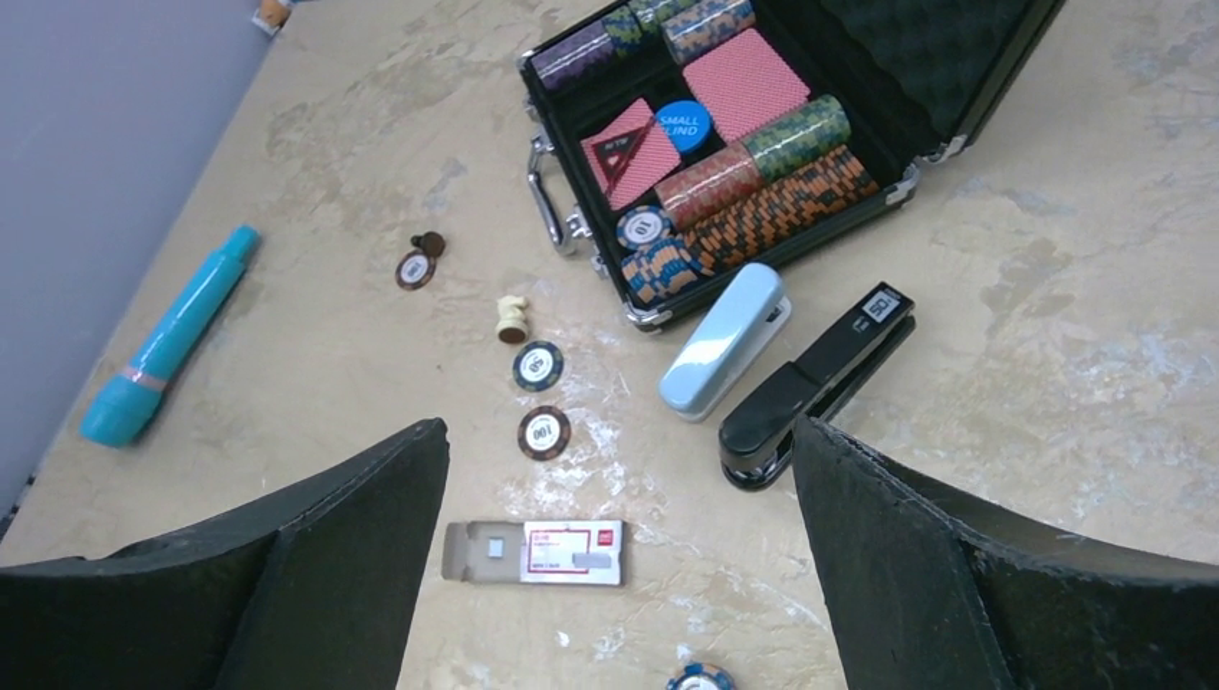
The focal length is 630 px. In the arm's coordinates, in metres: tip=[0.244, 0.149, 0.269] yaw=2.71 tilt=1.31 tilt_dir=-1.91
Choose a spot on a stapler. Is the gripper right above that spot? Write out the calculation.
Stapler: at (746, 316)
Going straight down, the gripper lands at: (759, 592)
Gap right in the image ≈ 0.016 m (as if seen from straight overhead; perspective puts the point's pixel left of the landing spot)
Gap up in the image ≈ 0.149 m
Image right, in the arm's axes = (cos(yaw), sin(yaw)) = (cos(2.71), sin(2.71)) = (-0.908, 0.418)
Image up, in the arm's axes = (-sin(yaw), cos(yaw)) = (-0.418, -0.908)
Move = gap right × image right + gap up × image up = 0.016 × (-0.908, 0.418) + 0.149 × (-0.418, -0.908) = (-0.077, -0.129) m
Target = tip + move = (0.244, 0.149) + (-0.077, -0.129) = (0.167, 0.020) m
Distance to move = √((-0.077)² + (-0.129)²) = 0.150 m
Lined up (within 0.02 m)? 0.150 ≥ 0.02, so no
